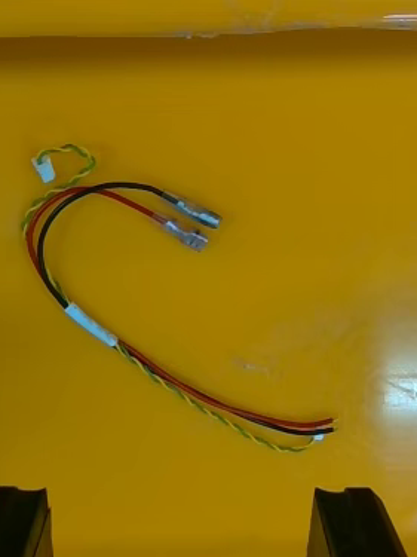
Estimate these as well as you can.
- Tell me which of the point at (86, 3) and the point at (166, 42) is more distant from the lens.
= point at (166, 42)
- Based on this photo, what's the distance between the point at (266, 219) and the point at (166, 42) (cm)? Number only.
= 7.0
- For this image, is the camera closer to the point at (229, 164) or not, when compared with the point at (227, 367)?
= yes
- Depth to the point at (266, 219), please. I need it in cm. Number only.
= 21.0
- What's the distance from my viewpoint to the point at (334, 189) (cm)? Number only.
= 20.6
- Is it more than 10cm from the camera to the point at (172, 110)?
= yes
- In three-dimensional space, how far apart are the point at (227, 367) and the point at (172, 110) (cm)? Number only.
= 10.4
